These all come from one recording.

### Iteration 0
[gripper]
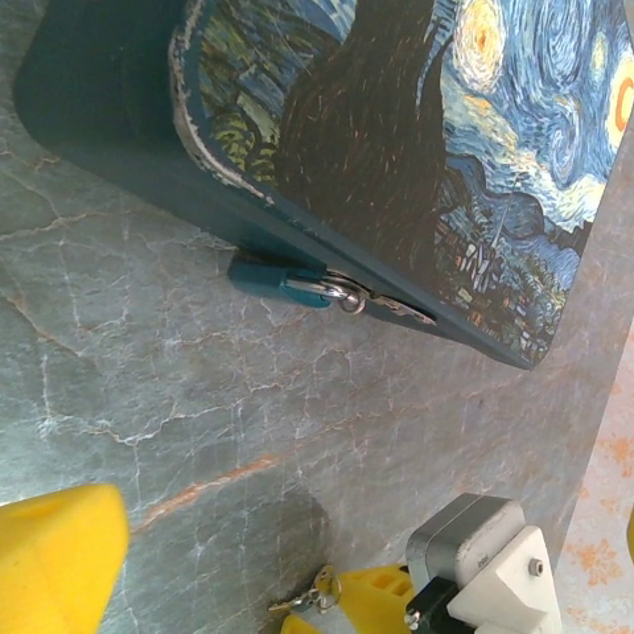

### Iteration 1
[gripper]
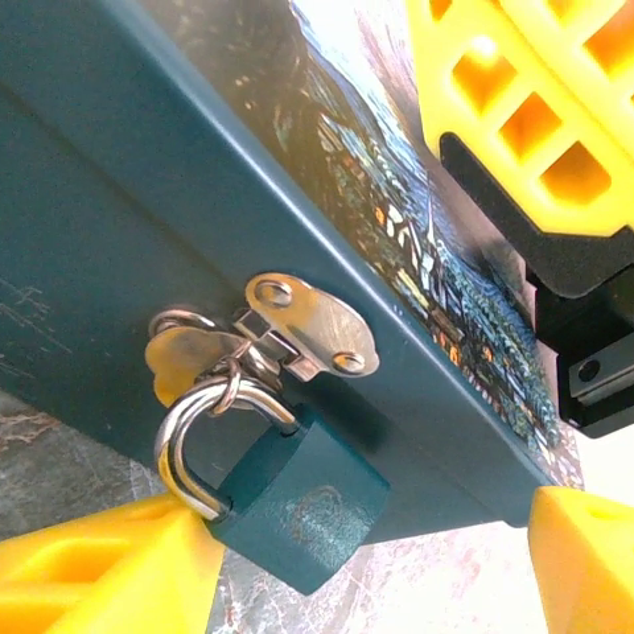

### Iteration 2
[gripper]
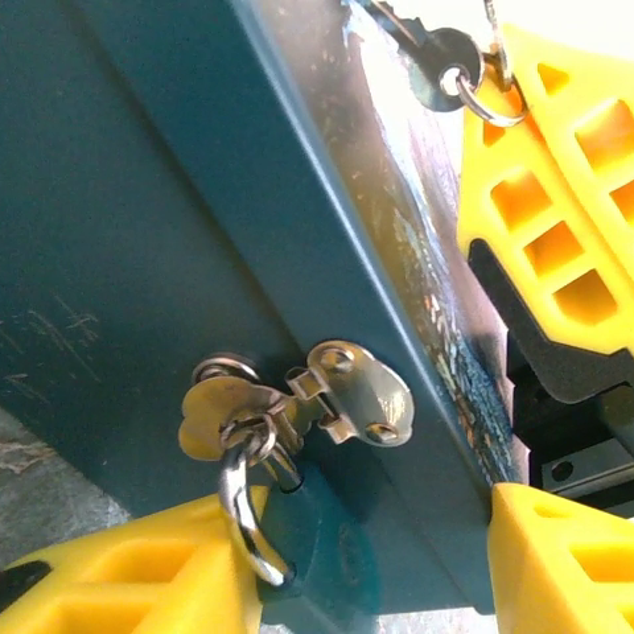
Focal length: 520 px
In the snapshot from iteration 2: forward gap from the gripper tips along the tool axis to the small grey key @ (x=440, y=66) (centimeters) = 3.6

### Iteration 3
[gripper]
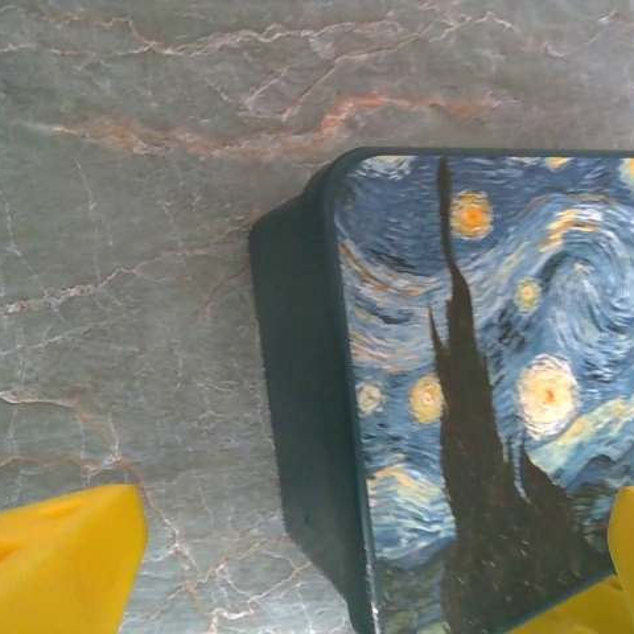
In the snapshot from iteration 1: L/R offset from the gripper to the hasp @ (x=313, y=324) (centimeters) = 0.9 left
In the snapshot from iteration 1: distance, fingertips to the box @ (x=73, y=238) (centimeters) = 6.6
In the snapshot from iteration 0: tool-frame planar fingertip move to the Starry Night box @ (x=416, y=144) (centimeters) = 0.8 right, then 5.7 up
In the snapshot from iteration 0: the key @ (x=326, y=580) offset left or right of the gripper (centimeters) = 2.4 left
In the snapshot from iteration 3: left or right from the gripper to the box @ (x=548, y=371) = right
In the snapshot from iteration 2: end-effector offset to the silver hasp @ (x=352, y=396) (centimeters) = 0.4 left, then 3.0 up, then 0.8 back
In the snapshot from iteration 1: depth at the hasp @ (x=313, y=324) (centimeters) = 7.1
